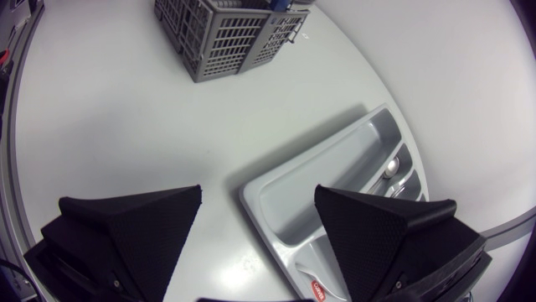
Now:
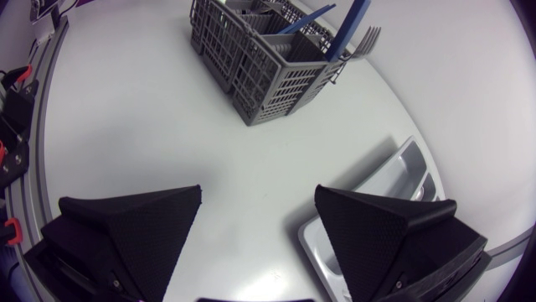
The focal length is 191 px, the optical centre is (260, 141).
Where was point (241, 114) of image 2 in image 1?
[189, 71]
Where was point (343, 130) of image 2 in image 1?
[305, 91]
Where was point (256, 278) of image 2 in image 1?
[197, 242]
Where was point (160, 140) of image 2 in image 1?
[110, 100]
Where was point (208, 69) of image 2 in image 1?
[164, 33]
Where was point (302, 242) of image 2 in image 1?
[243, 202]
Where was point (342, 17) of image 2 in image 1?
out of view
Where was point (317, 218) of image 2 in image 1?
[261, 176]
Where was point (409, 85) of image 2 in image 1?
[386, 58]
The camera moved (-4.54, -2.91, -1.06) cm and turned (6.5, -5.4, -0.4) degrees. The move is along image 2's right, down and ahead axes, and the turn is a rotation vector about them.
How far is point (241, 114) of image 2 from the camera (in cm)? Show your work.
In image 1: (189, 71)
Lens distortion: too large to triangulate
Estimated depth ≈ 25.7 cm
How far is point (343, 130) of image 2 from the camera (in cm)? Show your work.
In image 1: (305, 91)
Lens distortion: too large to triangulate
Estimated depth ≈ 32.8 cm
